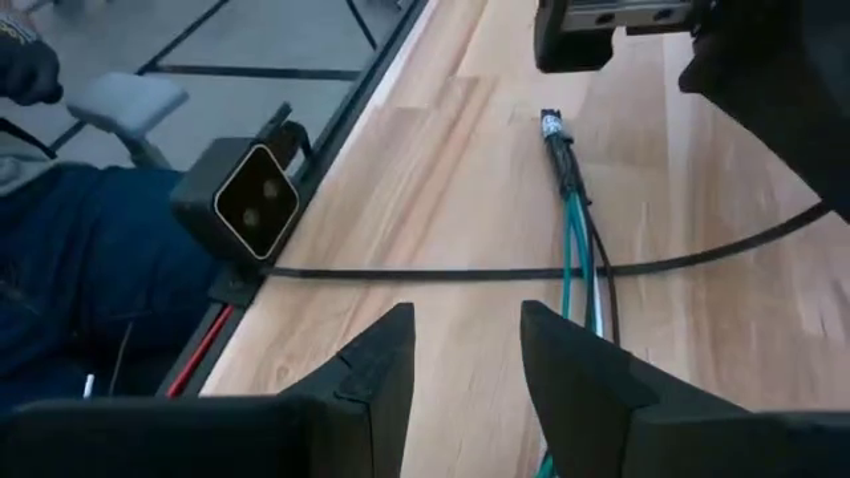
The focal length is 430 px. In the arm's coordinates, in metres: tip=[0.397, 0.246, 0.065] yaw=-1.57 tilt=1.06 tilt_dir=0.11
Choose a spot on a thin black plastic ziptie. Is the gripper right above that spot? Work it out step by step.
Thin black plastic ziptie: pixel (695, 259)
Where the gripper would land: (489, 405)
Gap right in the image ≈ 0.094 m
Gap up in the image ≈ 0.057 m
Image right, in the arm's axes = (cos(yaw), sin(yaw)) = (cos(-1.57), sin(-1.57)) = (0.001, -1.000)
Image up, in the arm's axes = (-sin(yaw), cos(yaw)) = (1.000, 0.001)
Move = gap right × image right + gap up × image up = 0.094 × (0.001, -1.000) + 0.057 × (1.000, 0.001) = (0.057, -0.094) m
New position = tip + move = (0.397, 0.246) + (0.057, -0.094) = (0.454, 0.152) m
Distance to move = √(0.057² + (-0.094)²) = 0.110 m
Lined up (within 0.02 m)? 0.110 ≥ 0.02, so no
